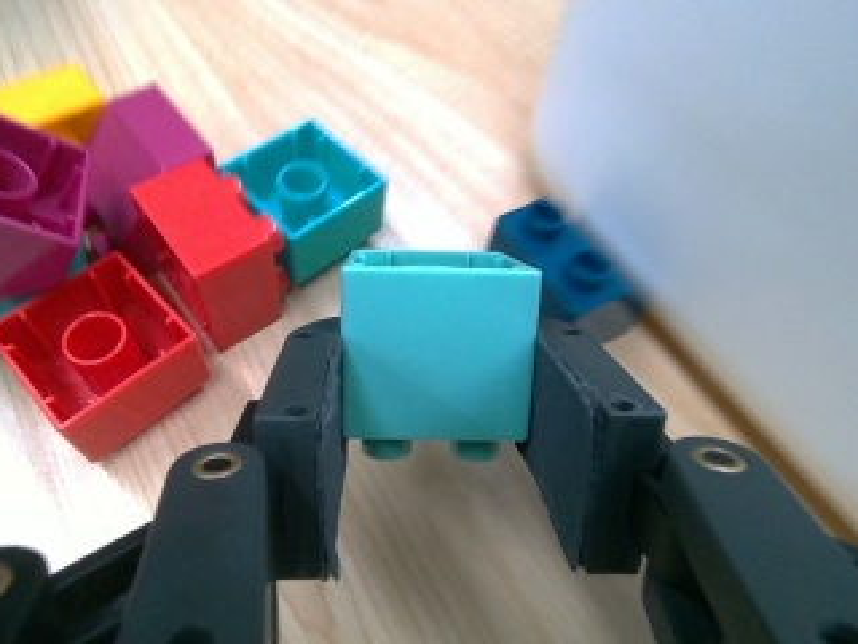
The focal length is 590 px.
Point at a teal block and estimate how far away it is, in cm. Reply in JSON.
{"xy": [438, 307], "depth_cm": 8.8}
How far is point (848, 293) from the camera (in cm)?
10.6
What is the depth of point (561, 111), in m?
0.157
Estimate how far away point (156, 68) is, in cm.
20.5
